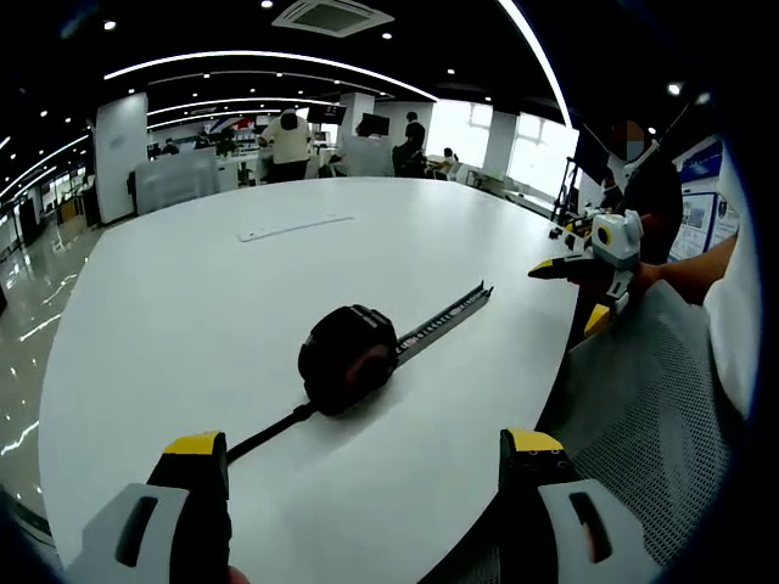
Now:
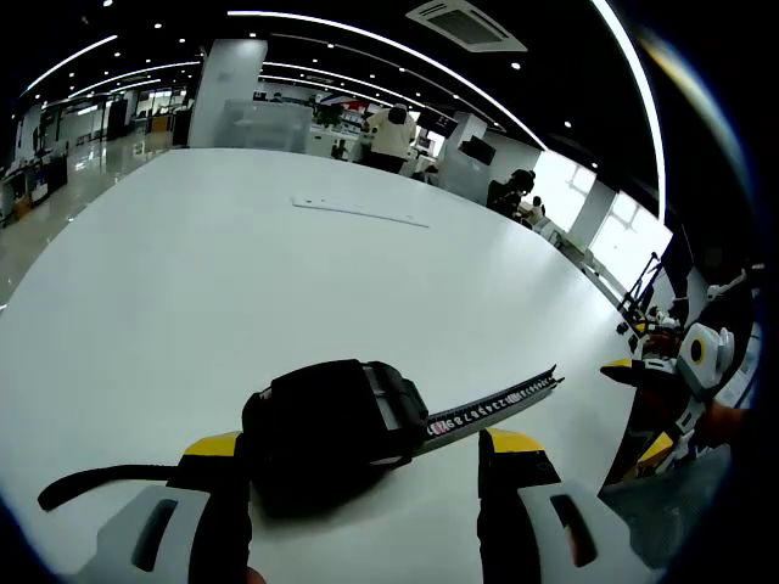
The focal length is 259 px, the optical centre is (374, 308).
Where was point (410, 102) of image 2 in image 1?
[295, 102]
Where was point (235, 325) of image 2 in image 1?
[253, 336]
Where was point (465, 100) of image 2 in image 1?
[347, 82]
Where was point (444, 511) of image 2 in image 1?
[438, 391]
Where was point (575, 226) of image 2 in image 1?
[487, 160]
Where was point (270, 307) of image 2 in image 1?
[269, 316]
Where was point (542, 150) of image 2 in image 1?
[434, 102]
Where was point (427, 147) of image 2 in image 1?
[324, 140]
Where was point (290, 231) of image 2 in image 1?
[252, 262]
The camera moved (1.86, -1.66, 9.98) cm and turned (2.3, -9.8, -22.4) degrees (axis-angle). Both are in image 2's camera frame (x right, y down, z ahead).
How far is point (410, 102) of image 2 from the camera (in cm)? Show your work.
Match in image 1: (295, 102)
Lens distortion: too large to triangulate
Depth ≈ 489.7 cm
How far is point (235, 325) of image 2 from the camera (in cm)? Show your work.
Match in image 1: (253, 336)
Lens distortion: too large to triangulate
Depth ≈ 18.7 cm
